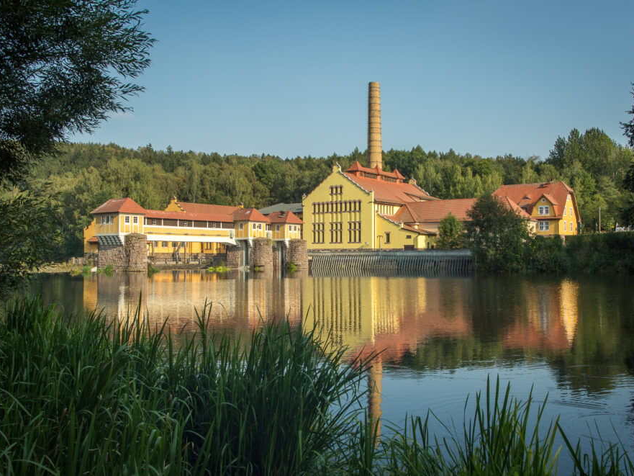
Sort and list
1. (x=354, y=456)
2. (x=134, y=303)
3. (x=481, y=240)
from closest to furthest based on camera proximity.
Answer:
(x=354, y=456) < (x=134, y=303) < (x=481, y=240)

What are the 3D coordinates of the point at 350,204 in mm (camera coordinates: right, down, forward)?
(3916, -3912, 69956)

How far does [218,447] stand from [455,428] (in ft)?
13.0

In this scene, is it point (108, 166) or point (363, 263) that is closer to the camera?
point (363, 263)

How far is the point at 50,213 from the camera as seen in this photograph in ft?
28.6

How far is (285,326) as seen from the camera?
6.88 meters

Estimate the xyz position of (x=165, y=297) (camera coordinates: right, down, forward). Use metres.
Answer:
(-7.16, 2.78, 28.02)

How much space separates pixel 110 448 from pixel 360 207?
6563cm

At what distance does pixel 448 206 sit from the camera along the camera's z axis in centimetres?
6856

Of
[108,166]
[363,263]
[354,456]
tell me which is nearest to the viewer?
[354,456]

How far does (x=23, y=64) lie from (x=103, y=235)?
165 feet

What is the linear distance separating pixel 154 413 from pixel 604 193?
75.9 metres

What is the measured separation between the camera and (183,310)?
72.4ft

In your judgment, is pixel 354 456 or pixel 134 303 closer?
pixel 354 456

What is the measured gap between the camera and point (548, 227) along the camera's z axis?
62970mm

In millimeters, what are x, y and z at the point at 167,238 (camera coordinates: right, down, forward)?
(-15046, 74, 59729)

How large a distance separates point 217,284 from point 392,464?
33.2 m

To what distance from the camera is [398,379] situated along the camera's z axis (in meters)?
10.7

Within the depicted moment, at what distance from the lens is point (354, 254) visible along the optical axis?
65.1m

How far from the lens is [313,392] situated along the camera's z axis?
19.5 feet

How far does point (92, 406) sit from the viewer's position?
5.15 meters

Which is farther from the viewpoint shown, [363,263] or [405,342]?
[363,263]

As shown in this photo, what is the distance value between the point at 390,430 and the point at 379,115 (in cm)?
6600
